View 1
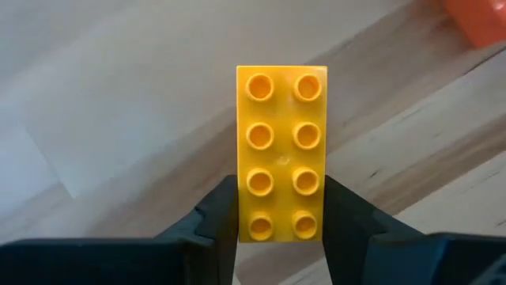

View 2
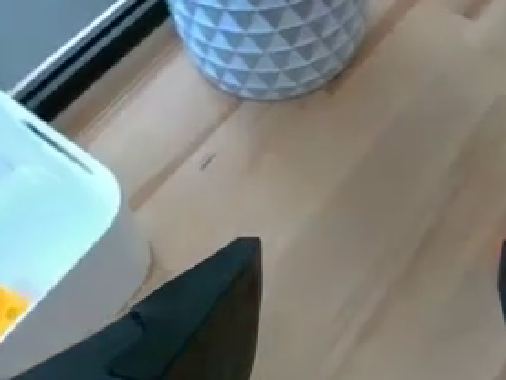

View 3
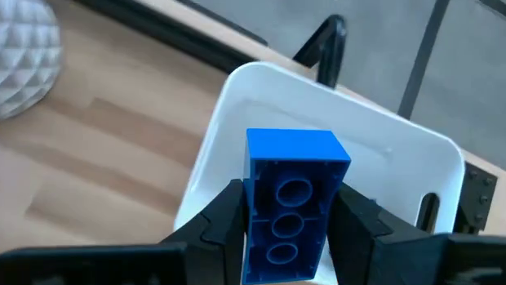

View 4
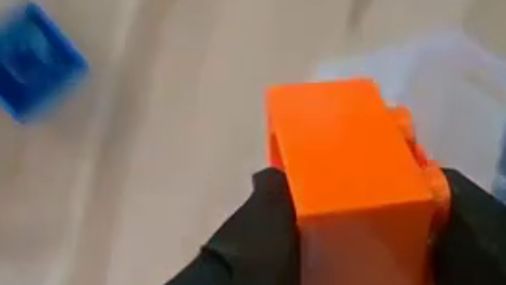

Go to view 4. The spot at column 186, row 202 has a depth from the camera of 28.5 centimetres.
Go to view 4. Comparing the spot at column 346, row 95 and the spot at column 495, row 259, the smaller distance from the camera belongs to the spot at column 495, row 259.
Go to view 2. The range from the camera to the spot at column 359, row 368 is 31.0 centimetres.
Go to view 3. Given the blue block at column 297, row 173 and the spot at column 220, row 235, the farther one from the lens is the blue block at column 297, row 173.
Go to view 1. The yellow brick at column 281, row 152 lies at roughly 8.9 centimetres from the camera.
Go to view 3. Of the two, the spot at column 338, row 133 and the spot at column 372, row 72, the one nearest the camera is the spot at column 338, row 133.
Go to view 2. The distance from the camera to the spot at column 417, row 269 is 32.8 centimetres.
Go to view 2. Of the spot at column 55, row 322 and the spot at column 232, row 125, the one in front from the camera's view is the spot at column 55, row 322.
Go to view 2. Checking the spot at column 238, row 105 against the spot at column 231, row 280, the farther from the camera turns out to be the spot at column 238, row 105.
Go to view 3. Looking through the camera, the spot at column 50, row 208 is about 22.4 centimetres away.
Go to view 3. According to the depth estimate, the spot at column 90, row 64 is 24.2 centimetres from the camera.
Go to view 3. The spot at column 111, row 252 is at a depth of 3.5 centimetres.
